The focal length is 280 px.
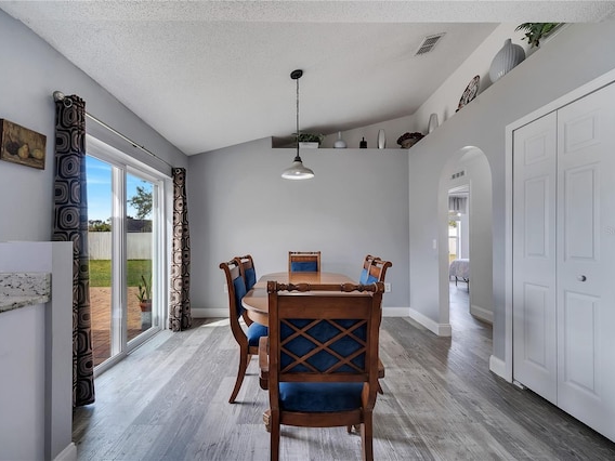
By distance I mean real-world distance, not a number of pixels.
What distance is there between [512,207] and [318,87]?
7.33 feet

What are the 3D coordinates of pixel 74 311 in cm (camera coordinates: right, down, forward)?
(-152, 52, 177)

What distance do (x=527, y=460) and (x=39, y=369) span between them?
2.50 metres

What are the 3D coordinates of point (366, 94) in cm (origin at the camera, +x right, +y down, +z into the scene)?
(74, -173, 358)

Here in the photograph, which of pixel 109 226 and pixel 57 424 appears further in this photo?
pixel 109 226

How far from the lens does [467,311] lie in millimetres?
4639

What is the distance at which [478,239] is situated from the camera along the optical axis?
14.3 feet

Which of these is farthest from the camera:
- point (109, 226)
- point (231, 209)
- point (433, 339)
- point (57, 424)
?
point (231, 209)

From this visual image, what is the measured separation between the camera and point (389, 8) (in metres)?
1.48

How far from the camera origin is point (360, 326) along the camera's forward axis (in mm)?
1180

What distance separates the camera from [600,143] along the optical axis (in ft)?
5.50

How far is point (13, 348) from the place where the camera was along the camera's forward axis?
1142 millimetres

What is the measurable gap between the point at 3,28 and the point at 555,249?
11.7 ft

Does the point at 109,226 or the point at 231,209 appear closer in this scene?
the point at 109,226

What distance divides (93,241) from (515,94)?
12.1ft

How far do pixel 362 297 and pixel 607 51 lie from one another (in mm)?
2006

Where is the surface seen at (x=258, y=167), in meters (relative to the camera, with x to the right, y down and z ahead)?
(-0.76, -0.97, 4.23)

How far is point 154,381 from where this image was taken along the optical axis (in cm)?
228

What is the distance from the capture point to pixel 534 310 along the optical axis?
215 cm

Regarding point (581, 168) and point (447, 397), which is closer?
point (581, 168)

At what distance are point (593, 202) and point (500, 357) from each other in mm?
1463

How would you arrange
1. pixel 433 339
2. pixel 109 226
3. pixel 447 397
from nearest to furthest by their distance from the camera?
1. pixel 447 397
2. pixel 109 226
3. pixel 433 339

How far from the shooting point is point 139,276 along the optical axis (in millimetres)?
3111
